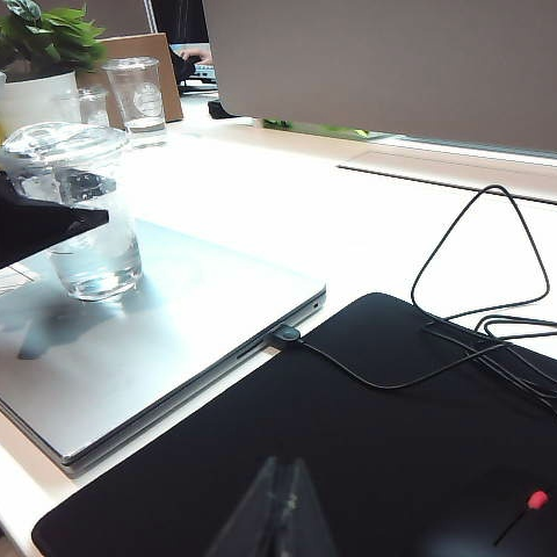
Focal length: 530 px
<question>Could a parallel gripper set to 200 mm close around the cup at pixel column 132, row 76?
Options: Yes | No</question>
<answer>Yes</answer>
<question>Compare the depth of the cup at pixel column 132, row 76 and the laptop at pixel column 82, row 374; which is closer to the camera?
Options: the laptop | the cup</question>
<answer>the laptop</answer>
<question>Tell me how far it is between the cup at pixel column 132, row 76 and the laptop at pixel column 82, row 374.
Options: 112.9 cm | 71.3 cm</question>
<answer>71.3 cm</answer>
